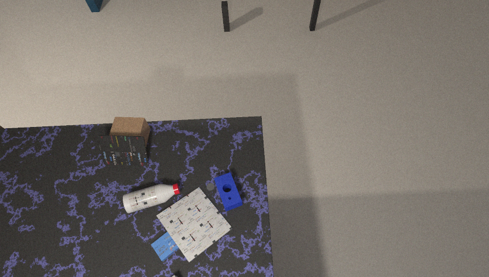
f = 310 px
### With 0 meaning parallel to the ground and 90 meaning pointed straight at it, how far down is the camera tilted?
about 60°

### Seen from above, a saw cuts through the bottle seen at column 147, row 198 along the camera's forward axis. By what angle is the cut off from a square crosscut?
about 17°

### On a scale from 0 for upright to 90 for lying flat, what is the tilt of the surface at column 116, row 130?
about 90°

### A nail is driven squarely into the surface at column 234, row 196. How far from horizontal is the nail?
about 90°

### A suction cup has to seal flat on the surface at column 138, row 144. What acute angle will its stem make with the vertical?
about 58°

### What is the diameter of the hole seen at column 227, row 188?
about 1.0 in

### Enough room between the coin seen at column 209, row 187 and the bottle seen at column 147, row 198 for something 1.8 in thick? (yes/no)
yes

